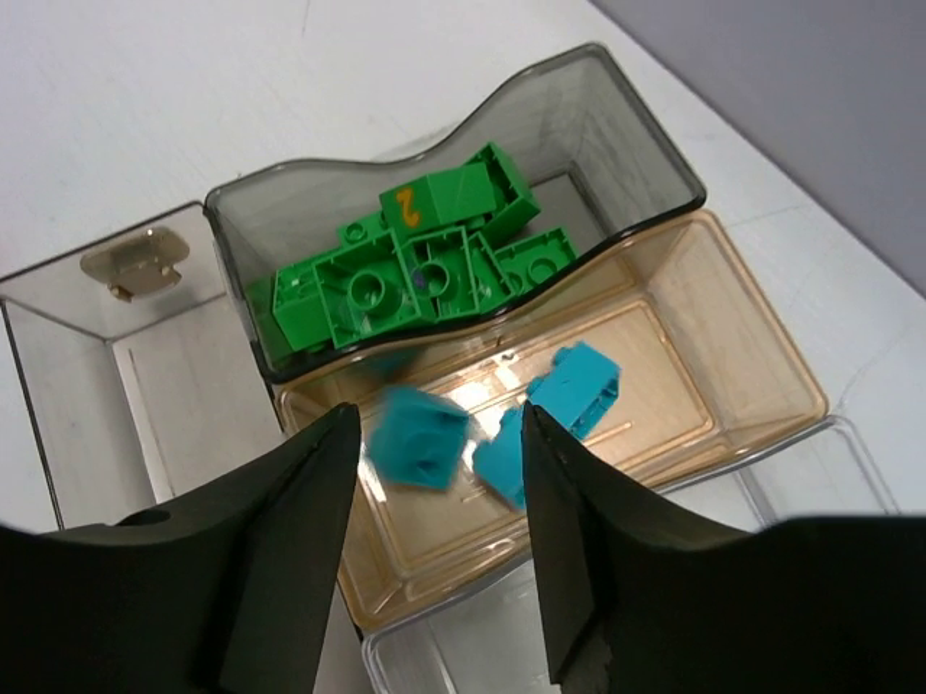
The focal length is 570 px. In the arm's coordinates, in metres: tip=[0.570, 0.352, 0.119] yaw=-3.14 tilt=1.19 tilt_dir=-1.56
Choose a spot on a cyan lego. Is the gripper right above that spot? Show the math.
Cyan lego: at (415, 444)
Where the gripper would land: (448, 457)
Offset right in the picture ≈ -0.013 m
Offset up in the picture ≈ 0.005 m
Picture right, in the arm's axes = (cos(yaw), sin(yaw)) = (cos(-3.14), sin(-3.14)) = (-1.000, -0.002)
Picture up, in the arm's axes = (-sin(yaw), cos(yaw)) = (0.002, -1.000)
Move = offset right · picture right + offset up · picture up = -0.013 · (-1.000, -0.002) + 0.005 · (0.002, -1.000) = (0.013, -0.005) m
New position = tip + move = (0.570, 0.352) + (0.013, -0.005) = (0.583, 0.347) m
Distance to move = √(0.013² + (-0.005)²) = 0.014 m
Lined up (within 0.02 m)? 0.014 < 0.02, so yes
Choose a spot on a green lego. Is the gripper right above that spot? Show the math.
Green lego: at (442, 198)
Where the gripper would land: (448, 457)
Offset right in the picture ≈ -0.003 m
Offset up in the picture ≈ 0.089 m
Picture right, in the arm's axes = (cos(yaw), sin(yaw)) = (cos(-3.14), sin(-3.14)) = (-1.000, -0.002)
Picture up, in the arm's axes = (-sin(yaw), cos(yaw)) = (0.002, -1.000)
Move = offset right · picture right + offset up · picture up = -0.003 · (-1.000, -0.002) + 0.089 · (0.002, -1.000) = (0.003, -0.089) m
New position = tip + move = (0.570, 0.352) + (0.003, -0.089) = (0.573, 0.263) m
Distance to move = √(0.003² + (-0.089)²) = 0.089 m
Lined up (within 0.02 m)? 0.089 ≥ 0.02, so no
